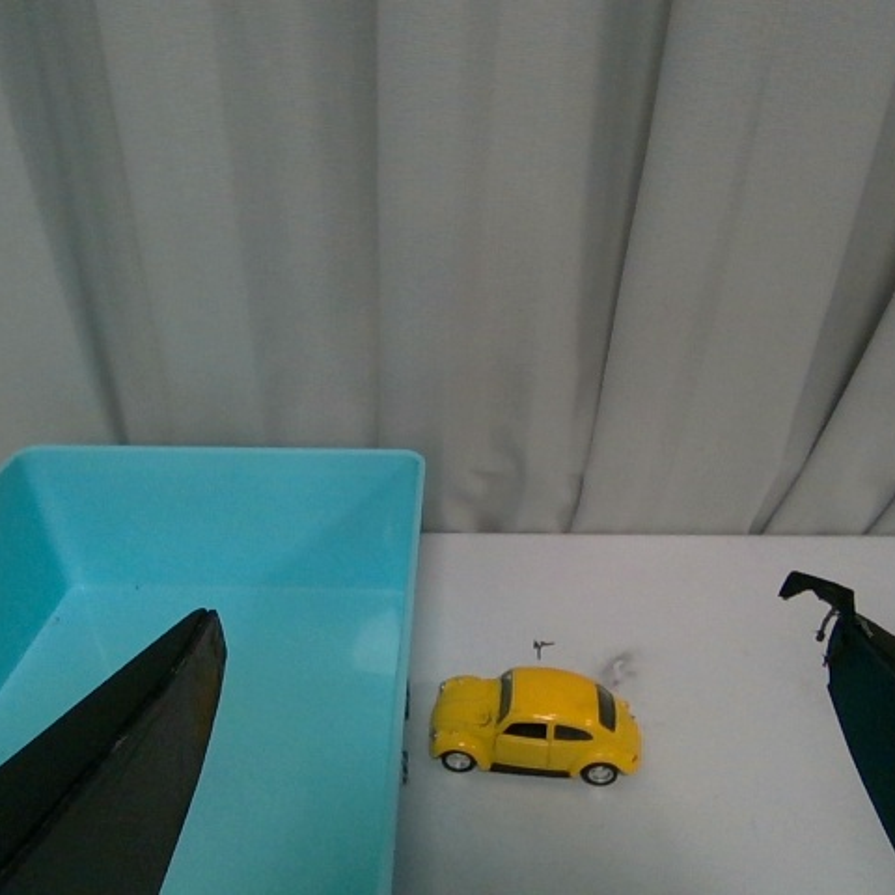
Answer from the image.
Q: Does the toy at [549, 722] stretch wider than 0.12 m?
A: No
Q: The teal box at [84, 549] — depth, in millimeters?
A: It's 470 mm away.
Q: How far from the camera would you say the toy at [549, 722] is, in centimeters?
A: I'd estimate 35.5 cm.
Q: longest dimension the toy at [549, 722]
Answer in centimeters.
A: About 10.3 cm.
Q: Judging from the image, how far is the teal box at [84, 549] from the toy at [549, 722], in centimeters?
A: It comes to 30.9 cm.
